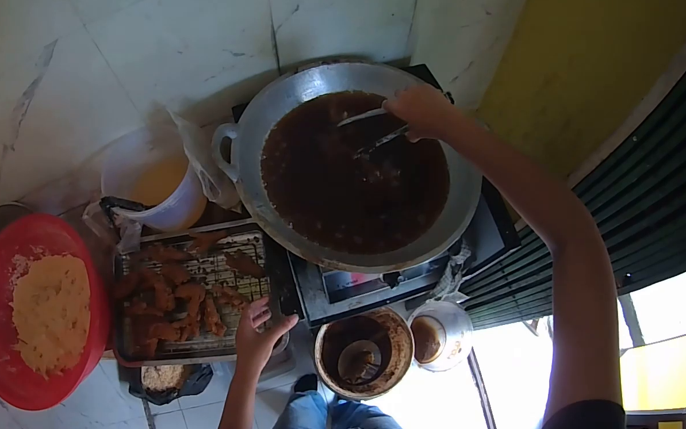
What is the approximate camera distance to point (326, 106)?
68.7cm

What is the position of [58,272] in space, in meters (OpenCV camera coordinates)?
(-0.702, 0.143, 0.663)

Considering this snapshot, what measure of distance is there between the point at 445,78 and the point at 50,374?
1259 millimetres

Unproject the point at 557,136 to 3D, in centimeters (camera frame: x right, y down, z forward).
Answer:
(59.1, -20.8, 81.3)

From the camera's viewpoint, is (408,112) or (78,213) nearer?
(408,112)

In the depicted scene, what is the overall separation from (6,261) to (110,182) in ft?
1.26

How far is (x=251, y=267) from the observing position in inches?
27.61

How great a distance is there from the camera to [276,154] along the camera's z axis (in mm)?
624

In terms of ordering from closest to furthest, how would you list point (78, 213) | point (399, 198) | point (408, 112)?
point (408, 112), point (399, 198), point (78, 213)

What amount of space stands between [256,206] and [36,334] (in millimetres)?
669

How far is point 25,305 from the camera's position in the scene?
0.60 m

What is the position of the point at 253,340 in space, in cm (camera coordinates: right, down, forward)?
(-12.5, 18.3, 47.8)

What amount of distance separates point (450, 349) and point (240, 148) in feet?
3.77

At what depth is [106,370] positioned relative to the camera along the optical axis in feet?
3.32

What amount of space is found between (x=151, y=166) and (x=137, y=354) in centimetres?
43.0

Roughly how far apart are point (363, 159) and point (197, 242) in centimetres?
38.9

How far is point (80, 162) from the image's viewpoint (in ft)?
2.07

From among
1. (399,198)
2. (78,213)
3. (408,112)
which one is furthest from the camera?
(78,213)

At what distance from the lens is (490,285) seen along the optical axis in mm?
1080

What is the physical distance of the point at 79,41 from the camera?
40.1cm

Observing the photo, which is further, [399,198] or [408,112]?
[399,198]

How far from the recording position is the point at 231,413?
1.340 feet
